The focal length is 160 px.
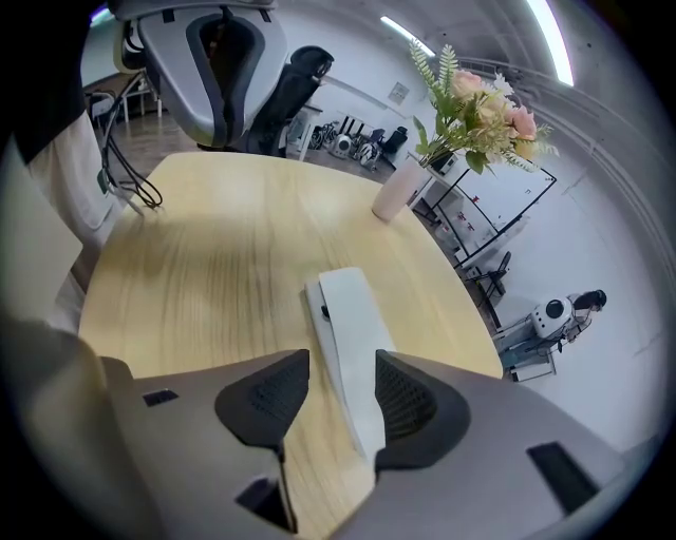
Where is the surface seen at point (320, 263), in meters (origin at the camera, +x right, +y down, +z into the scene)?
(-0.027, -0.011, 0.196)

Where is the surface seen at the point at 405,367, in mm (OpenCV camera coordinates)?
(32, 48, 71)

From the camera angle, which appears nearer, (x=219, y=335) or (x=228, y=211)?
(x=219, y=335)

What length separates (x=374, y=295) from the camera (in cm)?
20.2

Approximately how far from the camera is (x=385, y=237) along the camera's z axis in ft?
0.965

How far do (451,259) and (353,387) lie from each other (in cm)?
287.8

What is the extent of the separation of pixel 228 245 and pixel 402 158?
16.232 feet

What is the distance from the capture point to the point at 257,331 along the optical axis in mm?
124

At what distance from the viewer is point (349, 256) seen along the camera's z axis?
0.733 ft

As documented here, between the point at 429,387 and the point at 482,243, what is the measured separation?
3021mm

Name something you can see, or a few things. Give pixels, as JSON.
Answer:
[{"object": "case", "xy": [348, 339]}]

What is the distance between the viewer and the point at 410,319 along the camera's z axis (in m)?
0.206

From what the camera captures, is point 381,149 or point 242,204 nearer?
point 242,204

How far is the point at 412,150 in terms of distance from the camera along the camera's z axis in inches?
132.12

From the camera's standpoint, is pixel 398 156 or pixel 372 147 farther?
pixel 398 156

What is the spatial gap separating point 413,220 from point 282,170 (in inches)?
13.74

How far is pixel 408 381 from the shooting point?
62 millimetres

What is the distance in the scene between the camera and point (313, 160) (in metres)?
2.236
